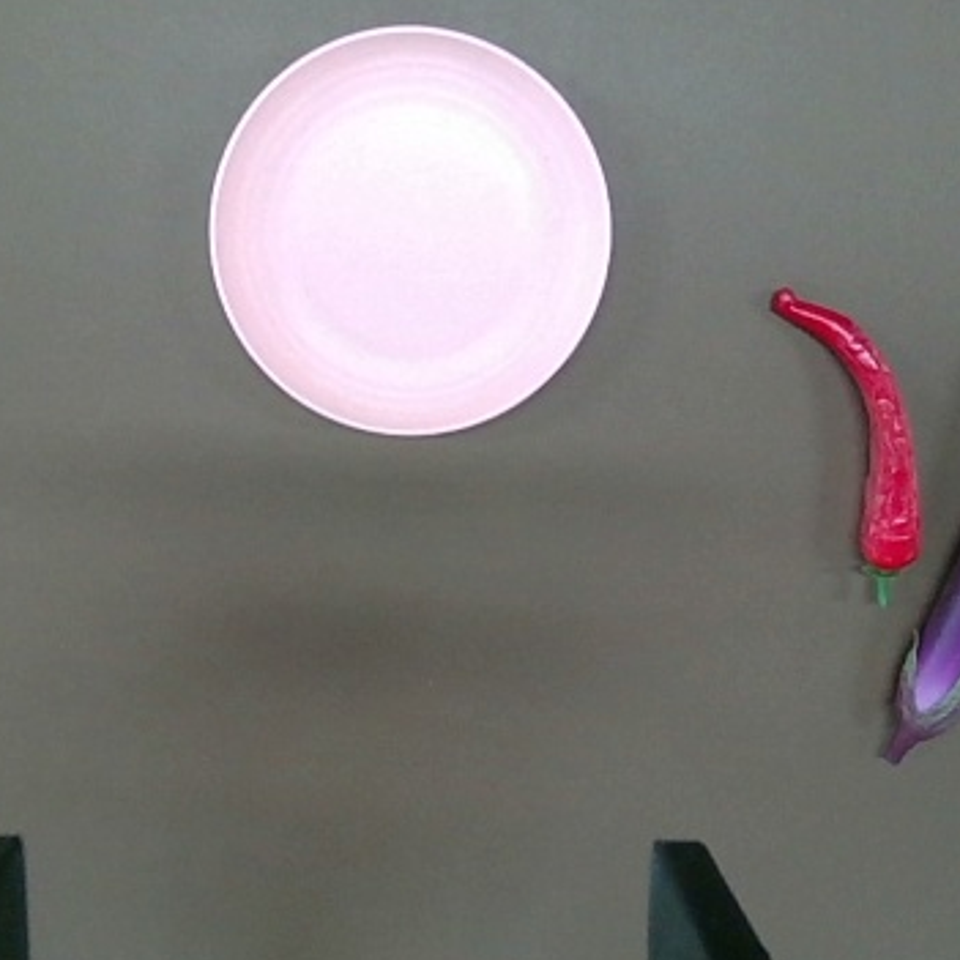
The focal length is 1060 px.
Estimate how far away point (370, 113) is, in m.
0.526
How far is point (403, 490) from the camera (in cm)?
57.2
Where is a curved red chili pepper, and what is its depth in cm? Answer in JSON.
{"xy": [895, 504], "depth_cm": 54.7}
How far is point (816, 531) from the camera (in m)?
0.573
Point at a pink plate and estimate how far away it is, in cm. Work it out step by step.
Location: (408, 203)
Endpoints: (410, 28), (410, 433)
Apparent size = 433 − 28 = 405 px
Physical size ≈ 19.7 cm
Depth = focal length × physical size / apparent size = 1060 × 19.7 / 405 = 51.6 cm
